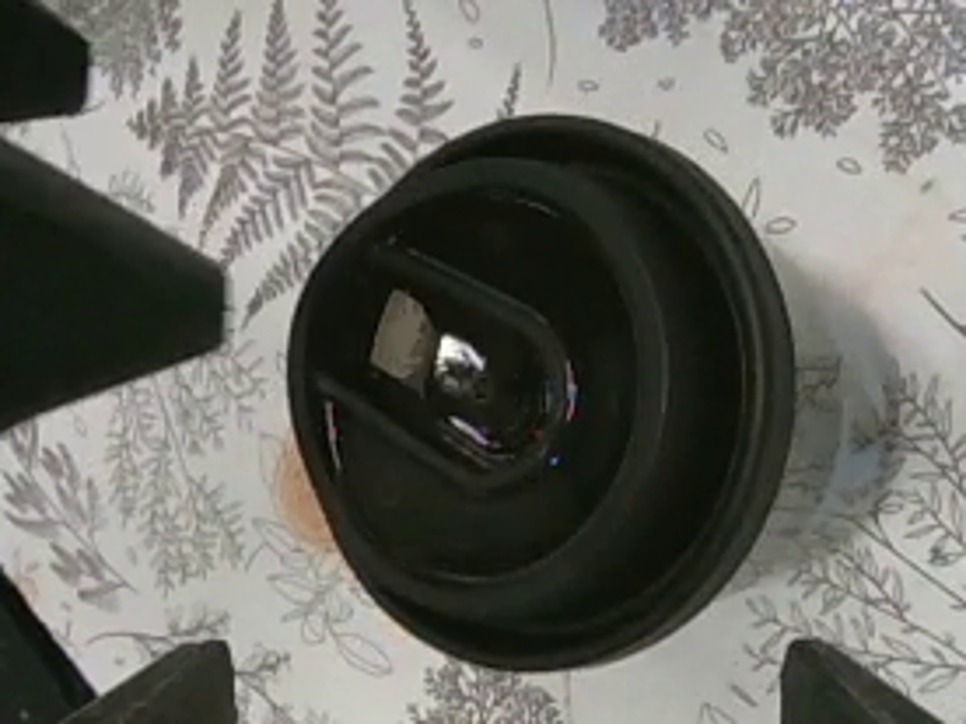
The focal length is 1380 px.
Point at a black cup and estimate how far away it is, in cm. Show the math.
Position in the image: (540, 351)
Edges: (324, 506), (778, 279)
Span in pixels = sqrt((778 - 324)^2 + (506 - 279)^2) = 508 px
Physical span ≈ 8.1 cm
Depth = focal length * physical span / span in pixels = 1380 * 8.1 / 508 = 22.0 cm
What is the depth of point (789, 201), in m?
0.303
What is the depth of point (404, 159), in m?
0.364
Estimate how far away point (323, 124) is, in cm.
38.0
